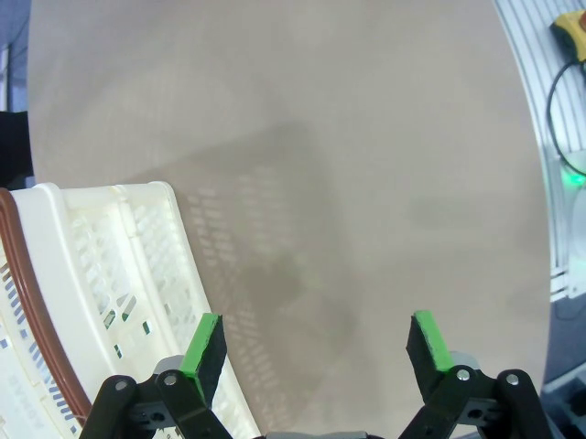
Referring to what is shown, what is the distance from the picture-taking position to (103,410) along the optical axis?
0.237 feet

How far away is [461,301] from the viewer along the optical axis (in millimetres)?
308

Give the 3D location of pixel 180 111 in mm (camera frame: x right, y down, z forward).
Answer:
(-113, -117, 312)

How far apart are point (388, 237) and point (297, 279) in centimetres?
9.8

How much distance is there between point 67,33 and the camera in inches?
12.31

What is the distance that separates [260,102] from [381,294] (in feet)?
0.723

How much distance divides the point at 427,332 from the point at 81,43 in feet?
1.514

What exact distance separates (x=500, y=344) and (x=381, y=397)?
0.150 metres

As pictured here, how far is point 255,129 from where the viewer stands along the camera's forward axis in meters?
0.307

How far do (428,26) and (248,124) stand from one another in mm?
211

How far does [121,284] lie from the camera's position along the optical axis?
0.212 metres

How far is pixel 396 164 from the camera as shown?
0.298 metres

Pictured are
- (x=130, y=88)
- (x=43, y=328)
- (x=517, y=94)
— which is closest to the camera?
(x=43, y=328)

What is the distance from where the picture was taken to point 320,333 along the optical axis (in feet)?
1.075

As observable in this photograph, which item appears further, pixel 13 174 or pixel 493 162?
pixel 13 174

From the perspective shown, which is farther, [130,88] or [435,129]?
[130,88]

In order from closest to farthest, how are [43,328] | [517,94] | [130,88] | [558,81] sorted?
[43,328] < [517,94] < [130,88] < [558,81]

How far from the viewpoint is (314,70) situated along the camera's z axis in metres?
0.294

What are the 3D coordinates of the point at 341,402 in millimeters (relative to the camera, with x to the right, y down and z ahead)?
(55, 201, 337)

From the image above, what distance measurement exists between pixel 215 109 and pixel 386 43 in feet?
0.595

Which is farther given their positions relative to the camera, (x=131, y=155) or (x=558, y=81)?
(x=558, y=81)

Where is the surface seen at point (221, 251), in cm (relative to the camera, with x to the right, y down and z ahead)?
(-7.1, 2.7, 32.7)

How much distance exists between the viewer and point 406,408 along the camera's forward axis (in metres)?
0.330
